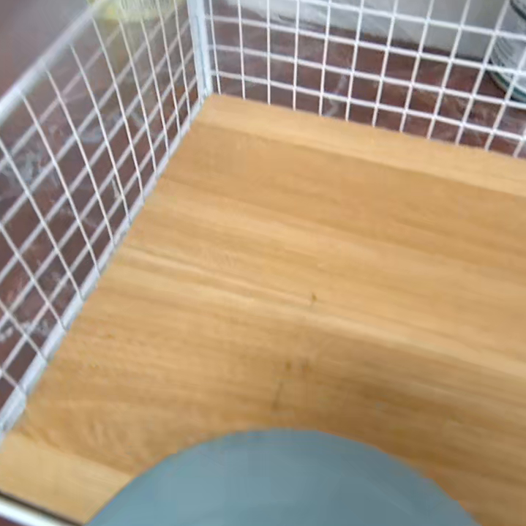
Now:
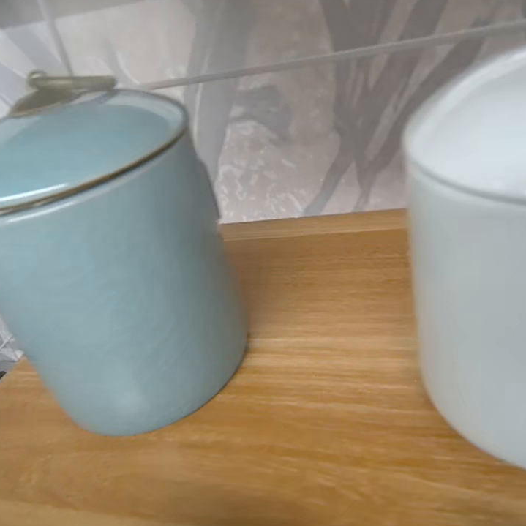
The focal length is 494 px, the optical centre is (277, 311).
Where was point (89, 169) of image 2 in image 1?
out of view
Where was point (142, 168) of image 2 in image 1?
out of view
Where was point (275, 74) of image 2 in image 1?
out of view
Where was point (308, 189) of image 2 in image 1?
out of view
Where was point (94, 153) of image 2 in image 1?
out of view
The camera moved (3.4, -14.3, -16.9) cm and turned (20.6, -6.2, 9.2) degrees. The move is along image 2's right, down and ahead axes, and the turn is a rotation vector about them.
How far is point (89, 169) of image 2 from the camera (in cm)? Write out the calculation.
Same point in image 1: out of view, so can't triangulate
Depth by eye: about 12.7 cm
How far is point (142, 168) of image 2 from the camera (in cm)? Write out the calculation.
Same point in image 1: out of view, so can't triangulate
Depth by eye: about 13.3 cm
